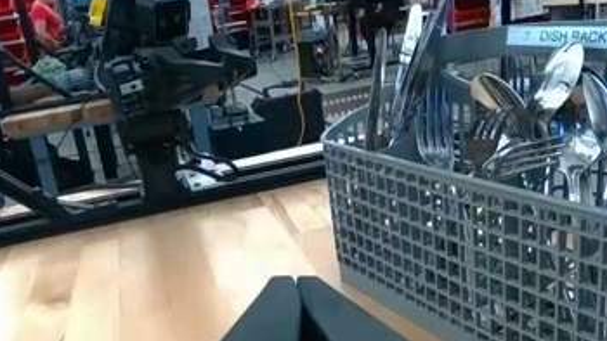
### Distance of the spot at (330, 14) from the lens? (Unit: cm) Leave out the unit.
462.6

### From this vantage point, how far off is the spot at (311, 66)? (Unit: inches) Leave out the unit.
185.6

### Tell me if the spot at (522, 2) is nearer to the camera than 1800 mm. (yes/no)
No

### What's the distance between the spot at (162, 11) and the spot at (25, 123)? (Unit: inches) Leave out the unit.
62.3

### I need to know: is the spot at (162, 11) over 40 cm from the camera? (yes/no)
Yes

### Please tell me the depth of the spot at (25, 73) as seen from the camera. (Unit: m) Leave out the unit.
2.149

